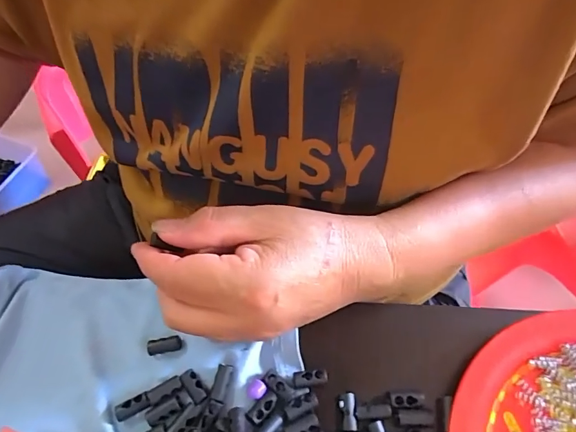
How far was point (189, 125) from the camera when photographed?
244 millimetres

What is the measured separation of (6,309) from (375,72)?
10.12 inches

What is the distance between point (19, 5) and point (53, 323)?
220 mm

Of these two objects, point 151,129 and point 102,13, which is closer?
point 102,13

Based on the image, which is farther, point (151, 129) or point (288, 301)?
point (151, 129)

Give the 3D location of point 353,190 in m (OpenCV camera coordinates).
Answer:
(0.039, -0.015, 0.236)

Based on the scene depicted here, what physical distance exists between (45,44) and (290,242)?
0.26 meters

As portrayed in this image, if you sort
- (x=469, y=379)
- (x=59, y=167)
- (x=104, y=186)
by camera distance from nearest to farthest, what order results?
(x=469, y=379) → (x=104, y=186) → (x=59, y=167)

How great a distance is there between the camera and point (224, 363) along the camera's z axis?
8.94 inches

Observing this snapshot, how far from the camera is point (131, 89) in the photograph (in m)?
0.25

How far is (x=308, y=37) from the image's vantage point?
19.0 cm

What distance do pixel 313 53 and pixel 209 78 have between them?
6.5 cm

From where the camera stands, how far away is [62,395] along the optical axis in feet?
0.74

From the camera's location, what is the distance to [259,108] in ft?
0.70

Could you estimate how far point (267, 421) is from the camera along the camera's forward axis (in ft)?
0.68

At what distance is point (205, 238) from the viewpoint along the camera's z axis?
205mm

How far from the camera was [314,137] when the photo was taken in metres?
0.22

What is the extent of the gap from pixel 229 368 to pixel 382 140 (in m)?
0.15

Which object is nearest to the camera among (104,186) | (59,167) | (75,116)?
(104,186)

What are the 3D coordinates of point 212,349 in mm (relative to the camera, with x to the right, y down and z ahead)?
(-44, 78, 233)

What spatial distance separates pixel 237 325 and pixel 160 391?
6.5cm

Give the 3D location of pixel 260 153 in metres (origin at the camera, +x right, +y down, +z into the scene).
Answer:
(-0.016, -0.037, 0.235)

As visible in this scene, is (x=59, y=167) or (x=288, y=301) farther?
(x=59, y=167)
